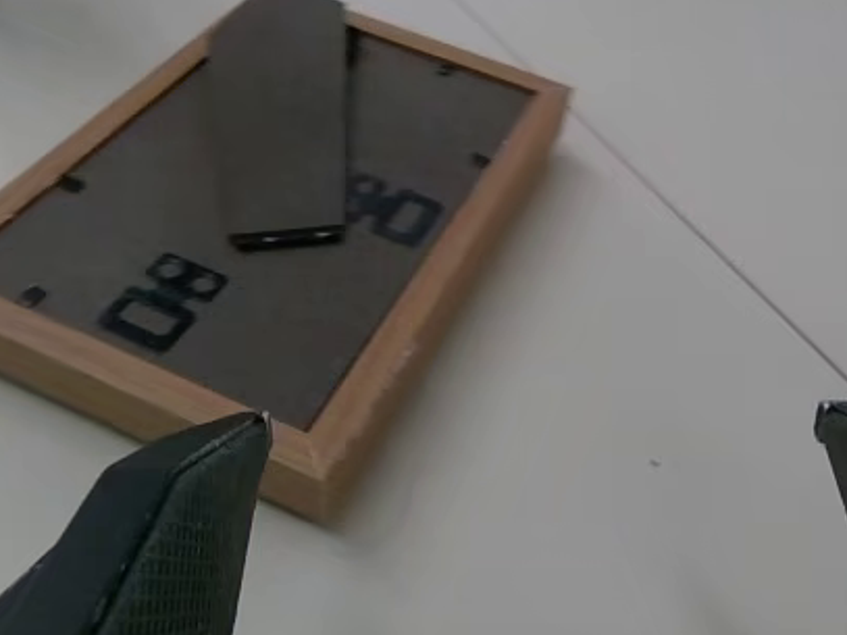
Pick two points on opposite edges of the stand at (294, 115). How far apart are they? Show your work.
Actual size ≈ 4.1 cm
Edge pixels: (204, 114), (346, 116)
Apparent size = √((346 - 204)² + (116 - 114)²) = 142 px
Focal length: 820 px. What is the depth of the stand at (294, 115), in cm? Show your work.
Depth = focal length · actual size / apparent size = 820 · 4.1 / 142 = 23.7 cm
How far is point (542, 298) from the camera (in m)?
0.247
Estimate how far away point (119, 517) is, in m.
0.069
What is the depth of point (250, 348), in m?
0.192
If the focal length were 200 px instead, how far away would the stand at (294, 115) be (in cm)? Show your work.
Depth = focal length · actual size / apparent size = 200 · 4.1 / 142 = 5.8 cm
